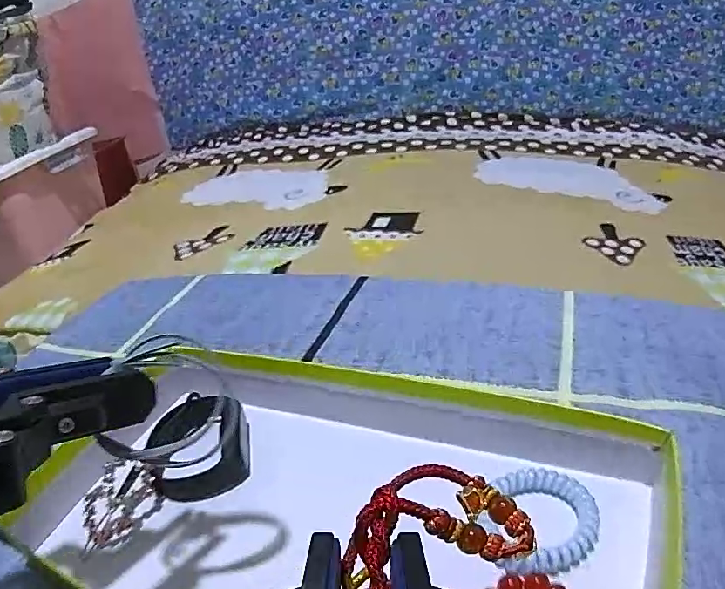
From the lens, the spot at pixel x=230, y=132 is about 145 cm away.
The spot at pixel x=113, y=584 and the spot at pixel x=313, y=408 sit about 14 cm from each other.
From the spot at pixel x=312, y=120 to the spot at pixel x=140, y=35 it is 59 cm.
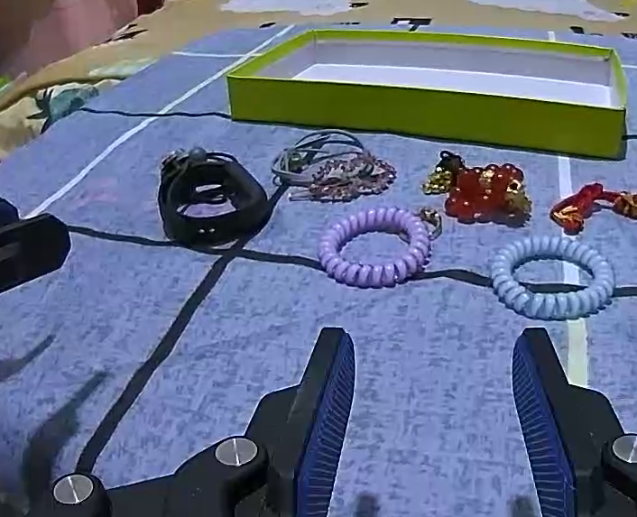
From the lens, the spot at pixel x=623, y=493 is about 7 cm away.
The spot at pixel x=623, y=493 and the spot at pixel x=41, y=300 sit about 25 cm from each other.
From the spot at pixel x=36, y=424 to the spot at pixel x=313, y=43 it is 42 cm.
